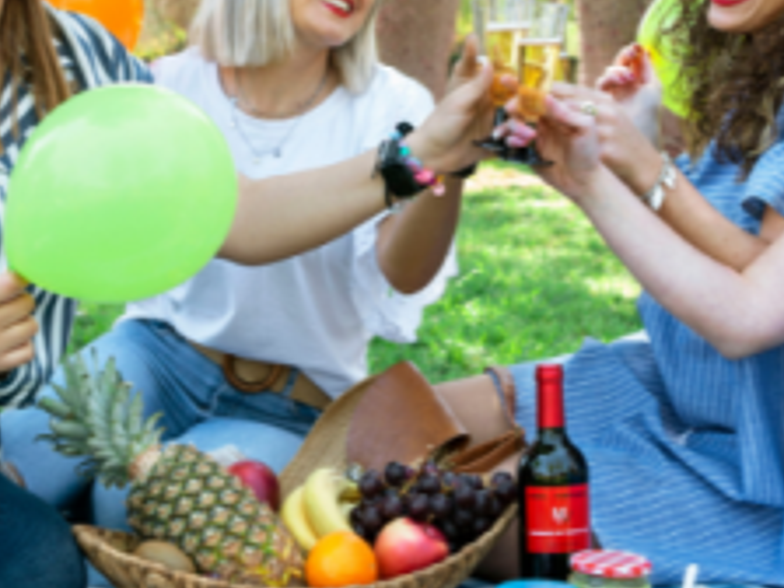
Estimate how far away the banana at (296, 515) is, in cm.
320.1
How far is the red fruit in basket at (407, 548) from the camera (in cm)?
301.1
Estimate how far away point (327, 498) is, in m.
3.213
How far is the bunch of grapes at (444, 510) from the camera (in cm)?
314.6
